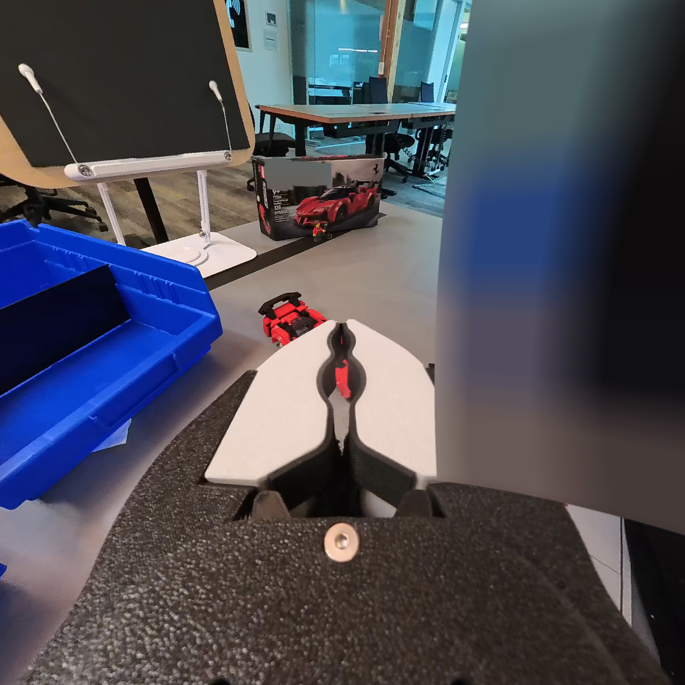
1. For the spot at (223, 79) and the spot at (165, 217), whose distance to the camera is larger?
the spot at (165, 217)
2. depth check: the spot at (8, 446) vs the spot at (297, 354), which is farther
the spot at (8, 446)
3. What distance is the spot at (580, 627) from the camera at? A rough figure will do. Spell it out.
four centimetres
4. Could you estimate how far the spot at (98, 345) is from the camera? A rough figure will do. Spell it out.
thirty-four centimetres
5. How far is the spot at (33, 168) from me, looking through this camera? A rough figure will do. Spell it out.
thirty-one centimetres
